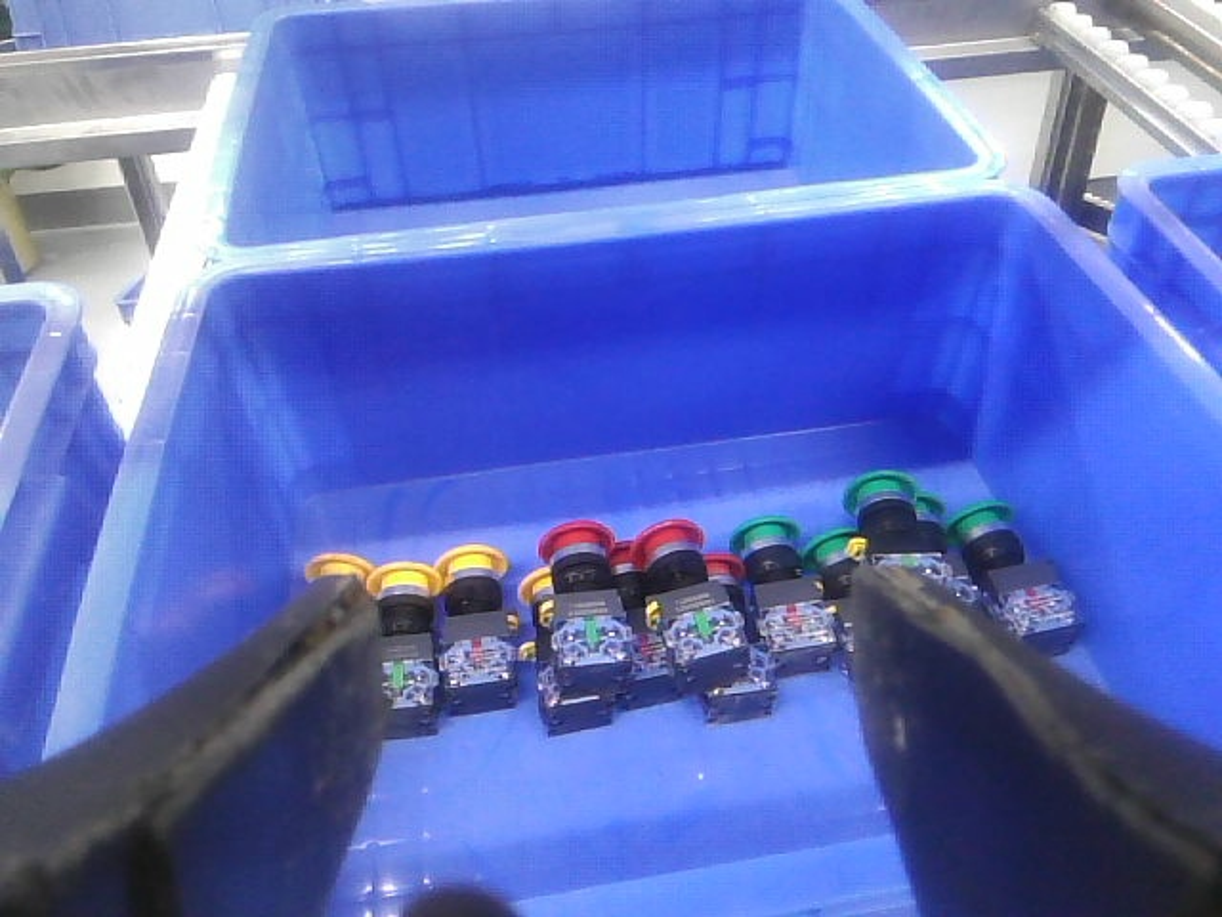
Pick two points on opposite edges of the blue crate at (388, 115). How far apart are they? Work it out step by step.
Real span ≈ 43.1 cm
Edges: (224, 135), (938, 82)
Apparent span = √((938 - 224)² + (135 - 82)²) = 716 px
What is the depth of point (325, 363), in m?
0.48
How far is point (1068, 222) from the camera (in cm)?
46.4
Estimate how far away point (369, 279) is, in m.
0.46
